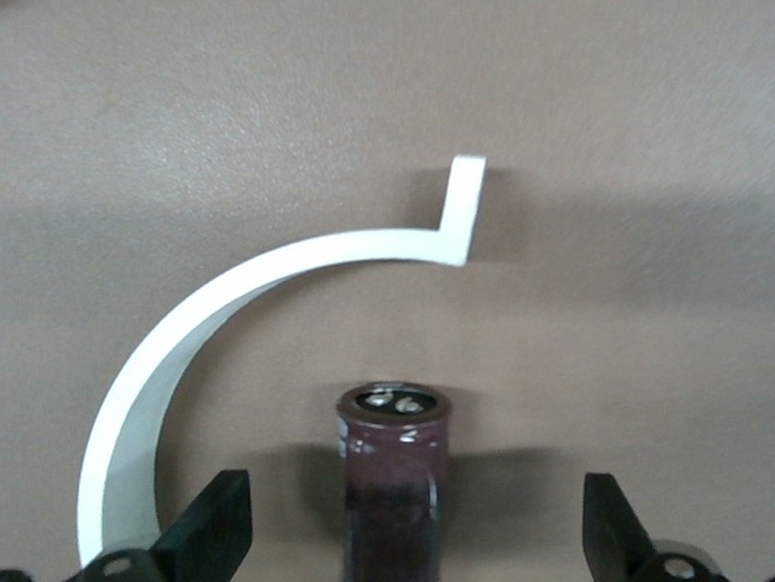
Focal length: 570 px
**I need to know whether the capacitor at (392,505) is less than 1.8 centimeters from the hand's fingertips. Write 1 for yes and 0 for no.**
0

